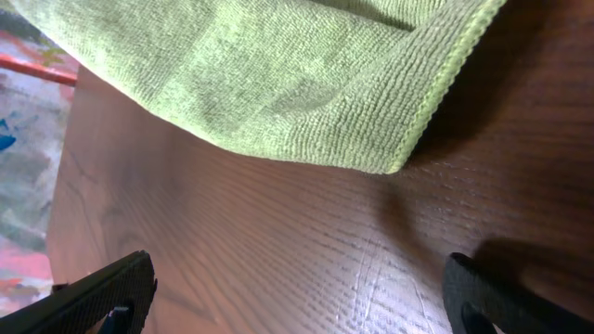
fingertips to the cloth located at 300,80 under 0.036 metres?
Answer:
no
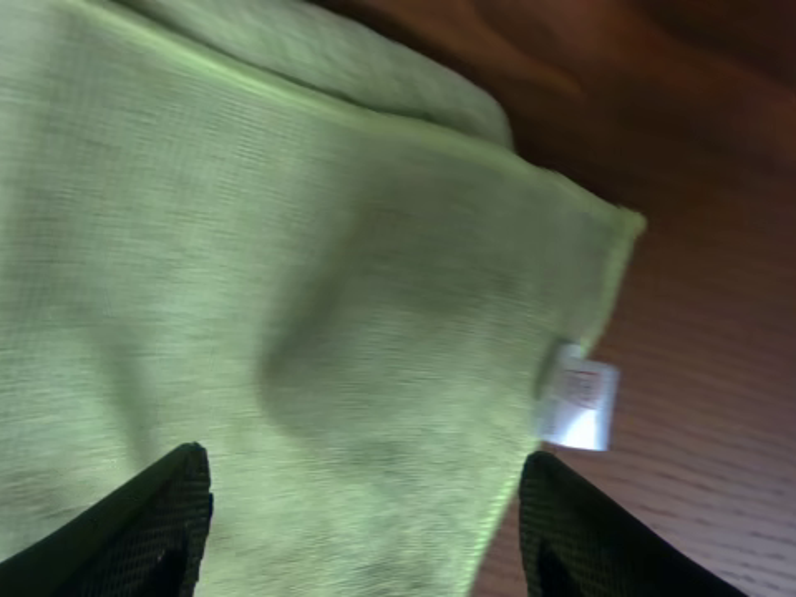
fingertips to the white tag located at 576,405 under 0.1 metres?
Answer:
yes
